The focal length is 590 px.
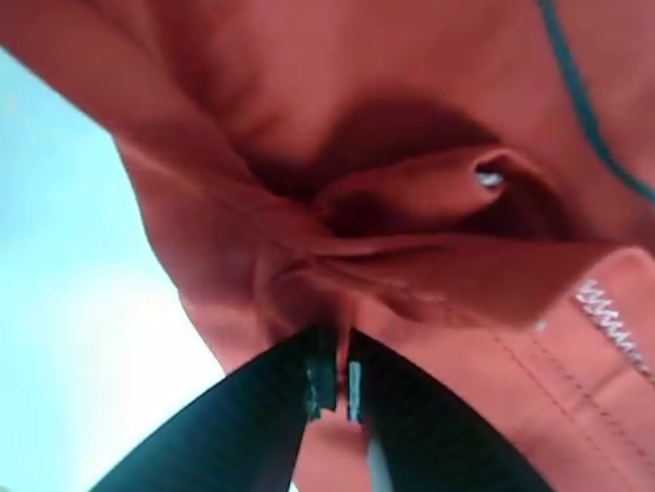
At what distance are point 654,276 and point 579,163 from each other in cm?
2.9

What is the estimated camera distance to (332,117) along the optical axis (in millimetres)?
119

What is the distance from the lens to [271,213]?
12.2 cm

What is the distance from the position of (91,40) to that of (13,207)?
0.04 m

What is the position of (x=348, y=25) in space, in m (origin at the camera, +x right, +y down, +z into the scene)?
(0.004, -0.041, 0.112)

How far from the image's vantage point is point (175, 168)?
4.71 inches

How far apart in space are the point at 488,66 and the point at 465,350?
0.207 ft

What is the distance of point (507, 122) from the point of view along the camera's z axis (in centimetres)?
11.6

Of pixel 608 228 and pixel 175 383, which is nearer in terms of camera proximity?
pixel 608 228

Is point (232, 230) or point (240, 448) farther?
point (232, 230)

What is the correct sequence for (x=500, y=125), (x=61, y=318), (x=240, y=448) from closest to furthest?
1. (x=240, y=448)
2. (x=500, y=125)
3. (x=61, y=318)

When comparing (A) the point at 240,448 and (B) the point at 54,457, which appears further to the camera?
(B) the point at 54,457

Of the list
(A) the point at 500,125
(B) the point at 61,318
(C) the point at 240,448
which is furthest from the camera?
(B) the point at 61,318

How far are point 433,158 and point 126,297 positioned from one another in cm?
7.7

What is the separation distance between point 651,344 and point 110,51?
128mm

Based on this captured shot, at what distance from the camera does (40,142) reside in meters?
0.12

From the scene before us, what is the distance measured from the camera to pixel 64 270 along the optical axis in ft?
0.45

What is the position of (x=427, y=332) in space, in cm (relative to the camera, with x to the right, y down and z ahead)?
(2.3, 2.0, 13.6)

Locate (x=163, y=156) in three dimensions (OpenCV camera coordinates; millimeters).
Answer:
(-32, -18, 119)

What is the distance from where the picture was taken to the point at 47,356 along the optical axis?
14.9 centimetres

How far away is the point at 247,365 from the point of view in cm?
11.8

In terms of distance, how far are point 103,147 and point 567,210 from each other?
0.10 m

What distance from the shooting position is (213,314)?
136 mm
